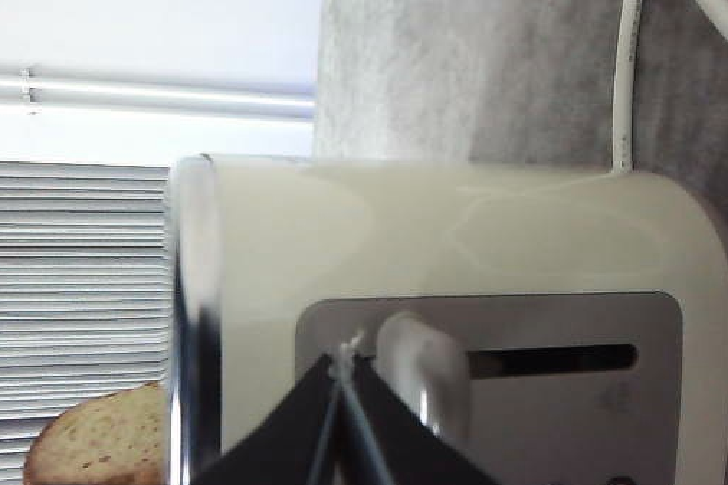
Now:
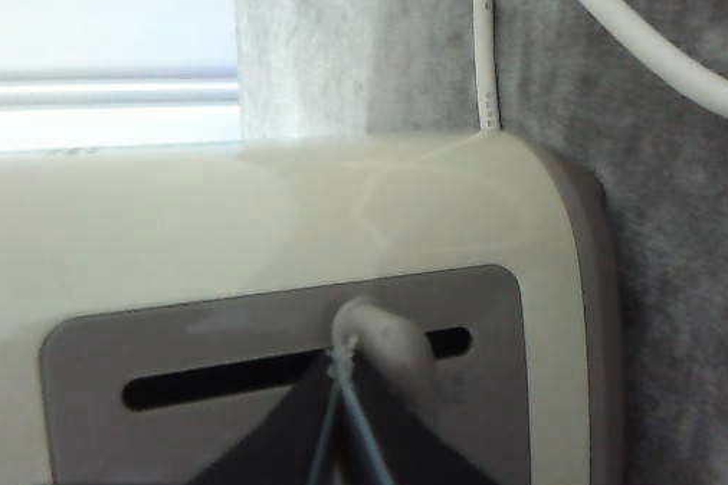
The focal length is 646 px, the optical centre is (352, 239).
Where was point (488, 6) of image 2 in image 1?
[631, 58]
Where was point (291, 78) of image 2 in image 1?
[381, 103]
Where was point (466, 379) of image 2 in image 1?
[626, 389]
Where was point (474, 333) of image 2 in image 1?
[636, 349]
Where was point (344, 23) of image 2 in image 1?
[454, 58]
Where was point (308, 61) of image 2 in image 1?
[404, 89]
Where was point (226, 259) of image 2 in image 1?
[441, 261]
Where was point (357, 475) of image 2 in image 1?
on the gripper
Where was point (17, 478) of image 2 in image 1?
hidden
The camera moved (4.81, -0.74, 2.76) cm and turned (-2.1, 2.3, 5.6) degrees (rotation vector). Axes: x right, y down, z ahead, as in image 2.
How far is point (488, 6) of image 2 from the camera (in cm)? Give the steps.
Match in image 1: (631, 58)
Lens distortion: small
Without the rotation = (631, 58) rotated by (2.1, -2.3, -5.6) degrees = (584, 10)
Parallax in x = 584 - 488 = 96 px
Pixels from centre = 584 - 352 = 232 px
Depth = (focal length * move right - pixels from centre * move ahead) / parallax = (646 * 4.81 - 232 * 2.76) / 96 = (3107.26 - 640.32) / 96 = 2466.94 / 96 = 25.7 cm
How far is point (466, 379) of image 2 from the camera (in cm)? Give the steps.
Match in image 1: (626, 389)
Lens distortion: small
Without the rotation = (626, 389) rotated by (2.1, -2.3, -5.6) degrees = (606, 337)
Parallax in x = 606 - 466 = 140 px
Pixels from centre = 606 - 352 = 254 px
Depth = (focal length * move right - pixels from centre * move ahead) / parallax = (646 * 4.81 - 254 * 2.76) / 140 = (3107.26 - 701.04) / 140 = 2406.22 / 140 = 17.2 cm
